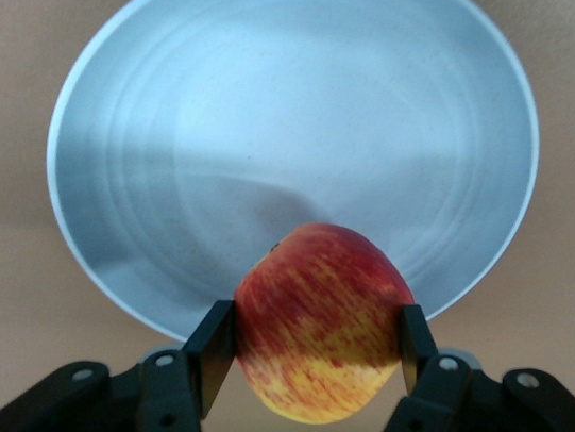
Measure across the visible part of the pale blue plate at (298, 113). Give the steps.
Real size ≈ 18.8 cm
Opposite edges: (46, 158), (536, 115)
Size in the image = √((536 − 46)² + (158 − 115)²) = 492 px
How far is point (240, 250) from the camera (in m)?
0.21
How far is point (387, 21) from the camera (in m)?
0.16
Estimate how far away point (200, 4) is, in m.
0.14
